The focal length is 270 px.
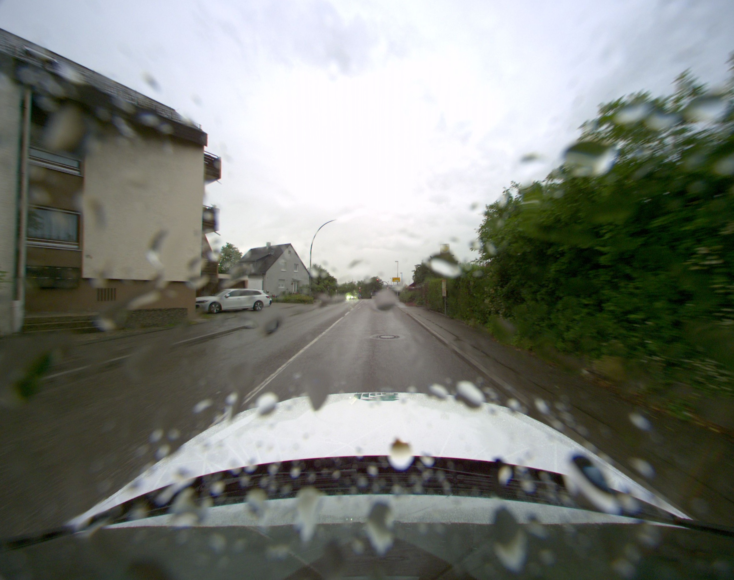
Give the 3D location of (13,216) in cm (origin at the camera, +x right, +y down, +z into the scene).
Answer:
(-1022, -202, 782)

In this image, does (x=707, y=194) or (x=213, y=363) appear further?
(x=213, y=363)

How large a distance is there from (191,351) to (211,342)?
56.8 inches

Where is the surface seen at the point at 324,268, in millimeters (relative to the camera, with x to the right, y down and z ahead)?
(-13686, -5598, 79728)

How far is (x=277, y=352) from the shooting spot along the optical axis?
6808 mm

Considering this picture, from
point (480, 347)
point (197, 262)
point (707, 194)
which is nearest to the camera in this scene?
point (707, 194)

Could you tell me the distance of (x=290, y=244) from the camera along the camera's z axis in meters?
42.9

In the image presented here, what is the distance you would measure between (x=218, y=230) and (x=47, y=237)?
5.80 m

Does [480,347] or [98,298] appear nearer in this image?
[480,347]

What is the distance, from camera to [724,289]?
2764mm

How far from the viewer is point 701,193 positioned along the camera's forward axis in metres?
3.12

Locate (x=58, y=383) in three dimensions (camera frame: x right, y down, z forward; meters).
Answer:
(-5.53, 1.66, 4.84)

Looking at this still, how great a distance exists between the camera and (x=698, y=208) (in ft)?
9.38

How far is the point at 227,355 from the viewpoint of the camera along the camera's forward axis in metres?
6.61

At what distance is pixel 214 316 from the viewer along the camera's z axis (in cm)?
1461

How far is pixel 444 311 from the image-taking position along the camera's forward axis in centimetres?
1446

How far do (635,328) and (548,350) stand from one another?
1.86 m

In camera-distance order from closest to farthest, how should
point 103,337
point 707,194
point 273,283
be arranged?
point 707,194 < point 103,337 < point 273,283

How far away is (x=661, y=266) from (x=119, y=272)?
15.4 m

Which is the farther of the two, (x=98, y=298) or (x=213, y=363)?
(x=98, y=298)

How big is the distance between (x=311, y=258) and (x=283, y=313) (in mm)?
14201

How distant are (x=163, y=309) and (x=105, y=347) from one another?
434 centimetres

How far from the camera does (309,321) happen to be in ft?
46.1
